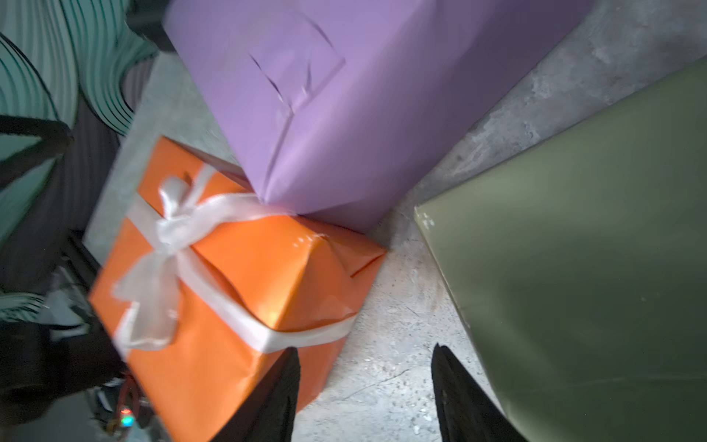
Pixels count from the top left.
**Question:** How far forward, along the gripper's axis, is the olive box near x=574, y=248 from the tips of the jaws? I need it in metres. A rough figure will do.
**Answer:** 0.04 metres or so.

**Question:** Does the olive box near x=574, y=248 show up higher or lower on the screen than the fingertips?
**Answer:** The olive box near x=574, y=248 is higher in the photo.

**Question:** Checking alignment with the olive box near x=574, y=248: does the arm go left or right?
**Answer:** Right, that's it.

